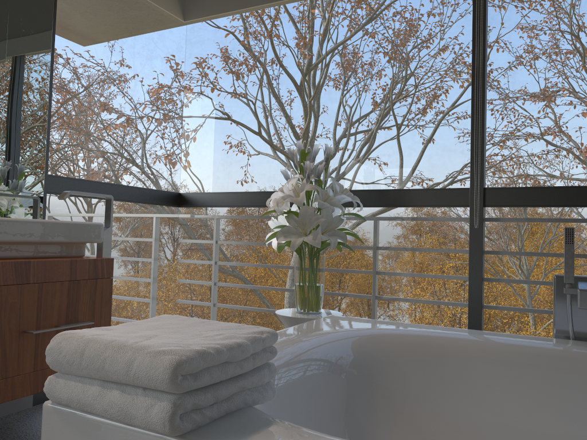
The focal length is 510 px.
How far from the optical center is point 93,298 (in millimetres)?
2055

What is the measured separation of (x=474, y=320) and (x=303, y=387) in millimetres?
1255

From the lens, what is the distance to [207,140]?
5836 millimetres

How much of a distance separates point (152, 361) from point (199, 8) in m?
2.89

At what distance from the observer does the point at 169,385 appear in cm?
76

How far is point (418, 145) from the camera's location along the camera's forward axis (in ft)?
14.9

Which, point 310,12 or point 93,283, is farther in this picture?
point 310,12

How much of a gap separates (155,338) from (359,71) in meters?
4.50

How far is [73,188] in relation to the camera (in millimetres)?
2539

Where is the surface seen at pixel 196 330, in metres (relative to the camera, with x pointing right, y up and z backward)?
(-0.19, -0.22, -0.99)

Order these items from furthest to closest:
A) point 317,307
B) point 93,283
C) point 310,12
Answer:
point 310,12 > point 317,307 > point 93,283

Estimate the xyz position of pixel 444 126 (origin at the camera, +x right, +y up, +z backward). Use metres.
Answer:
(1.32, 0.77, -4.44)

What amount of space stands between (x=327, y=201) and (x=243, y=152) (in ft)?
60.3

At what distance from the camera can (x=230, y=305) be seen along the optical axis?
7337mm

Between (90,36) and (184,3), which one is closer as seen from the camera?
(184,3)

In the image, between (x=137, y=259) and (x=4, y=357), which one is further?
(x=137, y=259)

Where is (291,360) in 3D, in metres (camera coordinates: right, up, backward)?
(-0.01, -0.41, -1.44)

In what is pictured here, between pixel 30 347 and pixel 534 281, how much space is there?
4.66 m

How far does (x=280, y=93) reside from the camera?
5.35 metres

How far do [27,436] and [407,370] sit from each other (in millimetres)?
1510

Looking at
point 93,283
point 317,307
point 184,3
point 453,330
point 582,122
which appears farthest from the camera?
point 582,122

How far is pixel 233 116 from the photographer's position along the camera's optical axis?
5729mm

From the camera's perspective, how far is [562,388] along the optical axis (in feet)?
4.98
